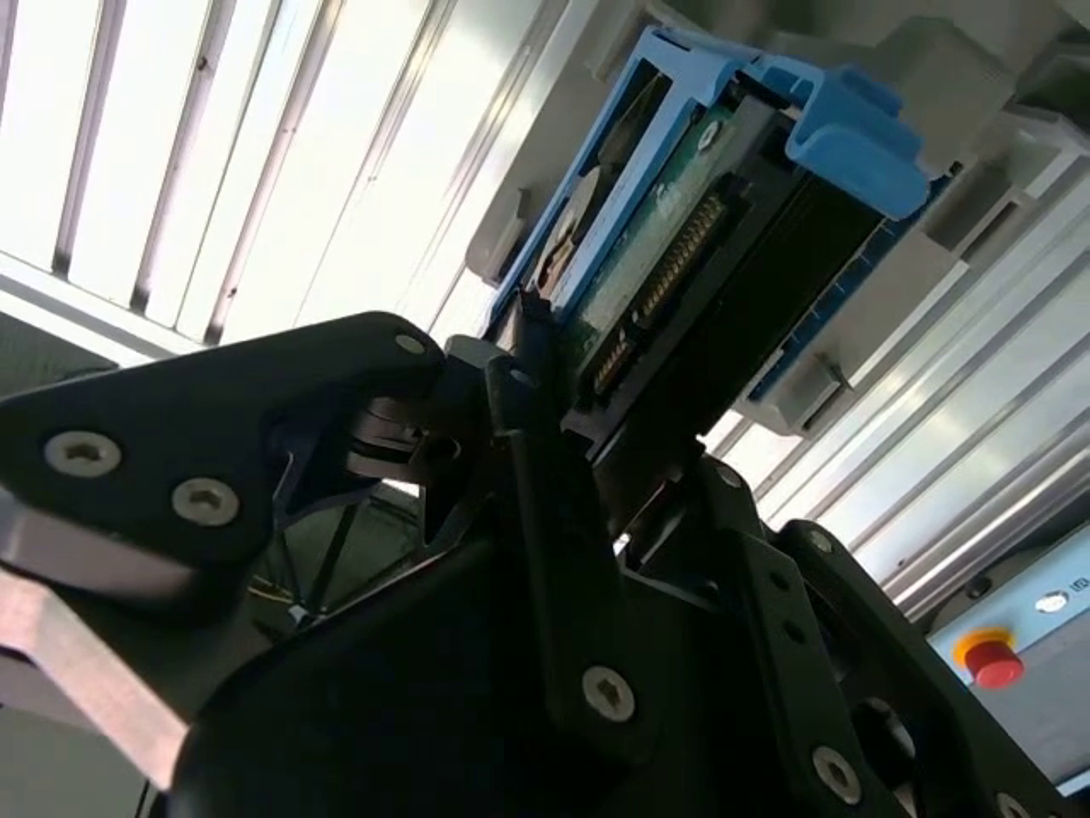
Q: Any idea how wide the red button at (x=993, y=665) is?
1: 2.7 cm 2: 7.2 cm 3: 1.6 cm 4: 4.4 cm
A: 1
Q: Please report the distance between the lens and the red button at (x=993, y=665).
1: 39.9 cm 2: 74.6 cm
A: 1
